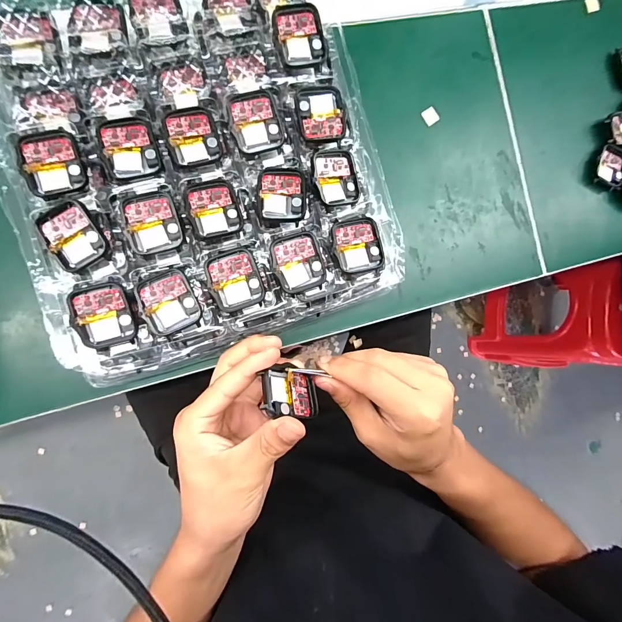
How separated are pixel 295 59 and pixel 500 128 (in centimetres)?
24.2

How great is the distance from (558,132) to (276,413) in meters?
0.44

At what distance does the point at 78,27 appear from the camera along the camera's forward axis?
242 mm

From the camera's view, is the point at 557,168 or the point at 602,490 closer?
the point at 557,168

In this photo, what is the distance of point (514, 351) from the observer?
1.04 m

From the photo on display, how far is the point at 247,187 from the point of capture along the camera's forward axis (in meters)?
0.26

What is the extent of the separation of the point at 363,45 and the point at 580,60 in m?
0.27

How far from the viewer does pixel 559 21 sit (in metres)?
0.38

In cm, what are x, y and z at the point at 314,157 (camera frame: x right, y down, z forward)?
(0.3, -11.9, 25.7)

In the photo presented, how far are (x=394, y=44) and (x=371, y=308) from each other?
0.28m

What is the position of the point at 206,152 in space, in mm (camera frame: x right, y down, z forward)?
(-80, -121, 253)

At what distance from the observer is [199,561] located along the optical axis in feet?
0.73

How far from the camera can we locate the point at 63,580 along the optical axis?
2.971ft

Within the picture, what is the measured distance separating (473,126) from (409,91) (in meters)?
0.08

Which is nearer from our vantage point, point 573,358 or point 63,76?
point 63,76

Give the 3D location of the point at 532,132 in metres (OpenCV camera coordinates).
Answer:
(0.249, -0.201, 0.374)

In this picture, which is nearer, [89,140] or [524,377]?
[89,140]

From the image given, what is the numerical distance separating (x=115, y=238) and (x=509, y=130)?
1.340ft

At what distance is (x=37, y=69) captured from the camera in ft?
0.76

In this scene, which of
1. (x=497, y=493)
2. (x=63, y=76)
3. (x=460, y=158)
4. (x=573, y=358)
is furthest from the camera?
(x=573, y=358)

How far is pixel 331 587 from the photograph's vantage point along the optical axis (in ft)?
0.83

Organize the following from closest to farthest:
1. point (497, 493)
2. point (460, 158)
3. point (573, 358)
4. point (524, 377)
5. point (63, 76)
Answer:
point (63, 76), point (497, 493), point (460, 158), point (573, 358), point (524, 377)

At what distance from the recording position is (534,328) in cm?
122.0
